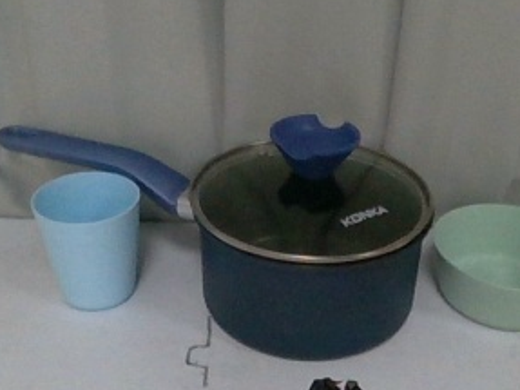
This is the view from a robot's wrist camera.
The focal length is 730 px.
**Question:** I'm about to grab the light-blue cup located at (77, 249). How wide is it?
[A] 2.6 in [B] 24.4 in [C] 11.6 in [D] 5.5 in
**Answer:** [A] 2.6 in

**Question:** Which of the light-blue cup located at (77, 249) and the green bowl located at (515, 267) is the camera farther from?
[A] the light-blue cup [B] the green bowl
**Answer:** [B] the green bowl

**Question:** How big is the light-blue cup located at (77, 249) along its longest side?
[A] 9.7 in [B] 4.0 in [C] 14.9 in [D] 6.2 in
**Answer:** [B] 4.0 in

